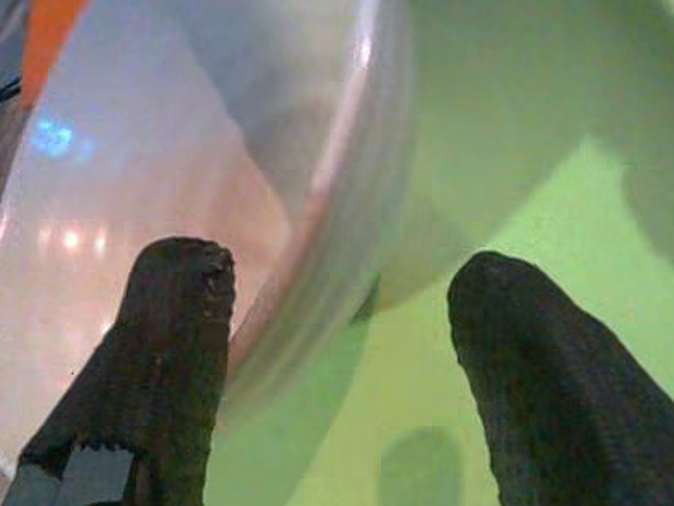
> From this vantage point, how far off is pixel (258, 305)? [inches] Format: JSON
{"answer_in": 3.9}
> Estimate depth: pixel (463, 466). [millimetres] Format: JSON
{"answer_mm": 139}
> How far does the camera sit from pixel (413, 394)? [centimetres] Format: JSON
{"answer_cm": 15.4}
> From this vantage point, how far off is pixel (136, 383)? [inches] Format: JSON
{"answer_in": 2.6}
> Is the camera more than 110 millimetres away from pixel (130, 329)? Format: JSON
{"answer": false}
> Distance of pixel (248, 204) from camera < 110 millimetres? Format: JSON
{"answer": false}
